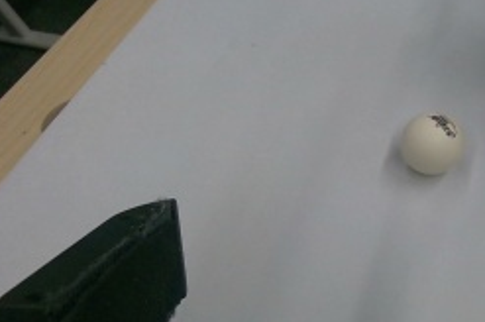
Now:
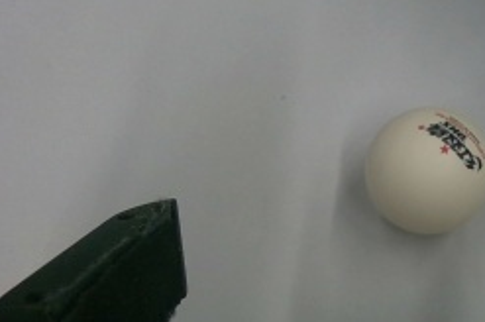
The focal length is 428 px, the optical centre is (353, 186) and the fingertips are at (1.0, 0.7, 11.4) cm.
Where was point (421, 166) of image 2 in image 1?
[426, 133]
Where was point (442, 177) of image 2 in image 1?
[436, 139]
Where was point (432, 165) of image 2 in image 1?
[432, 133]
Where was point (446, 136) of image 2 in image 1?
[438, 120]
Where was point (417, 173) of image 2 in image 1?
[425, 137]
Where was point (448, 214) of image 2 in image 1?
[437, 158]
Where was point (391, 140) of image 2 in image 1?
[414, 122]
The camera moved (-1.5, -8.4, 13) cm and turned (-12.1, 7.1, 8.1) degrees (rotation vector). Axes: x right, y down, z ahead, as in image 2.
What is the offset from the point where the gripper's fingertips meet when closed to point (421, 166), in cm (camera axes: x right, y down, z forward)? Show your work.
In image 1: (426, 133)
Lens distortion: small
With the camera's turn undone = (426, 133) rotated by (12.1, -7.1, -8.1) degrees = (360, 32)
Disparity in y = 32 - 166 = -134 px
Pixels from centre = 32 - 186 = -154 px
Depth = (focal length * move down - pixels from centre * move ahead) / disparity = (428 * (-8.4) - (-154) * 13) / (-134) = (-3595.2 - (-2002)) / (-134) = -1593.2 / (-134) = 11.9 cm
Right of the camera = (x - centre x) * depth / focal length = (421 - 353) * 11.9 / 428 = 1.9 cm
Down from the camera = (y - centre y) * depth / focal length = (166 - 186) * 11.9 / 428 = -0.6 cm
From the fingertips = (right, down, depth) - fingertips = (1.9, -0.6, 11.9) - (1.0, 0.7, 11.4) = (0.9, -1.3, 0.5) cm
Between the fingers? maybe
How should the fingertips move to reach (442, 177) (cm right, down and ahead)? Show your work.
In image 1: (436, 139)
Lens distortion: small
With the camera's turn undone = (436, 139) rotated by (12.1, -7.1, -8.1) degrees = (370, 38)
Disparity in y = 38 - 177 = -139 px
Pixels from centre = 38 - 186 = -148 px
Depth = (focal length * move down - pixels from centre * move ahead) / disparity = (428 * (-8.4) - (-148) * 13) / (-139) = (-3595.2 - (-1924)) / (-139) = -1671.2 / (-139) = 12.0 cm
Right of the camera = (x - centre x) * depth / focal length = (442 - 353) * 12.0 / 428 = 2.5 cm
Down from the camera = (y - centre y) * depth / focal length = (177 - 186) * 12.0 / 428 = -0.3 cm
From the fingertips = (right, down, depth) - fingertips = (2.5, -0.3, 12.0) - (1.0, 0.7, 11.4) = (1.5, -1.0, 0.6) cm
Between the fingers? maybe
